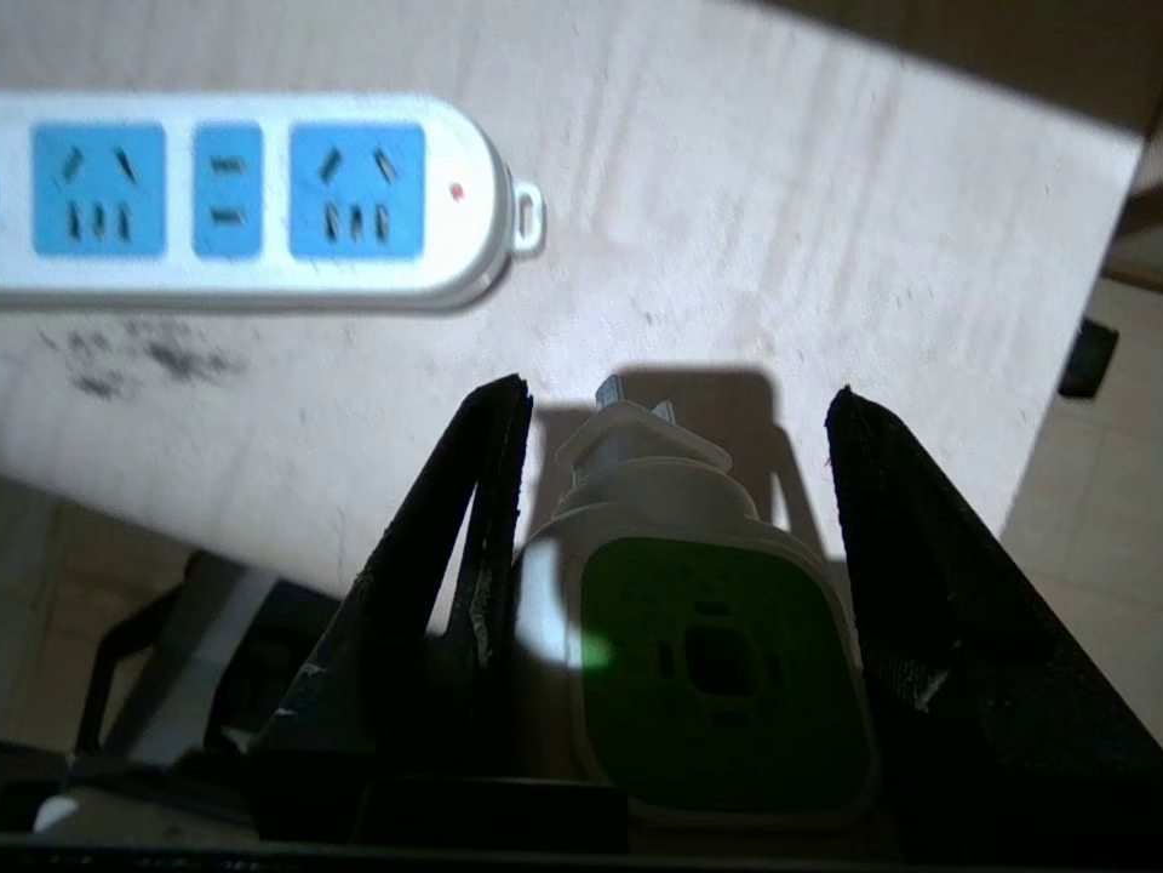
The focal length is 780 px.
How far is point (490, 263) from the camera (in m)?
0.206
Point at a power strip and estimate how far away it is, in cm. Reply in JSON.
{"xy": [23, 198], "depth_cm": 19.5}
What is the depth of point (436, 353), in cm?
22.3
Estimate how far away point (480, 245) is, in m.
0.197
